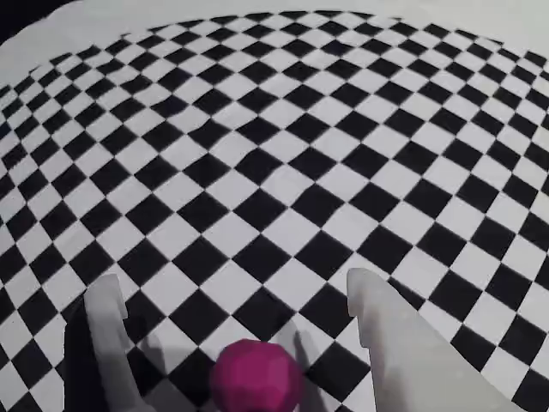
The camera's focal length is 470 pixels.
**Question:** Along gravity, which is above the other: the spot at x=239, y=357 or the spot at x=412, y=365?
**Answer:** spot at x=412, y=365

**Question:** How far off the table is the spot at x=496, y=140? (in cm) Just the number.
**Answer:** 0.0

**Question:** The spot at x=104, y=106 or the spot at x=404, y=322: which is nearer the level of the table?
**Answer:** spot at x=104, y=106

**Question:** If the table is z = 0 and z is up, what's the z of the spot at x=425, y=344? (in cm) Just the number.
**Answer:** 10.1

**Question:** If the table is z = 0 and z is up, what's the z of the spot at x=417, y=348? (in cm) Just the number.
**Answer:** 10.1

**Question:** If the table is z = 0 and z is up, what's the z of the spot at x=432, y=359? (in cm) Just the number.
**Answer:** 10.3

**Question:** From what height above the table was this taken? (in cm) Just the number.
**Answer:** 18.2

